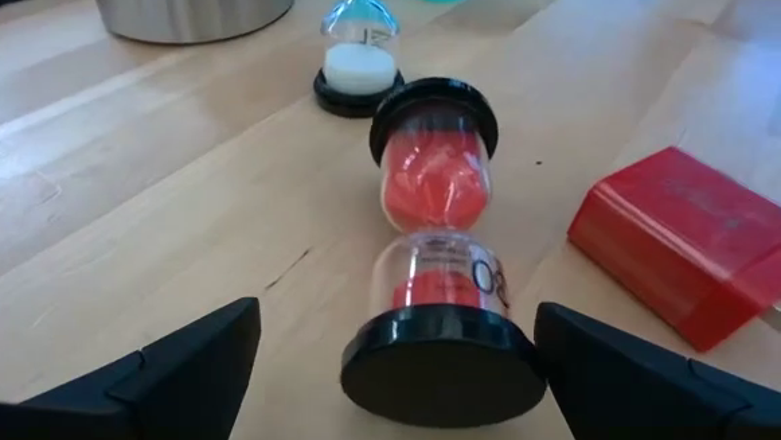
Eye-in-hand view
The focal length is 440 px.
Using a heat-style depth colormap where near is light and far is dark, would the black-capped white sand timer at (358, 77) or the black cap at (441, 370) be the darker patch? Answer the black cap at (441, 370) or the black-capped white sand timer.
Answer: the black-capped white sand timer
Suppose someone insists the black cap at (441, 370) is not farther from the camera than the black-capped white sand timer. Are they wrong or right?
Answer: right
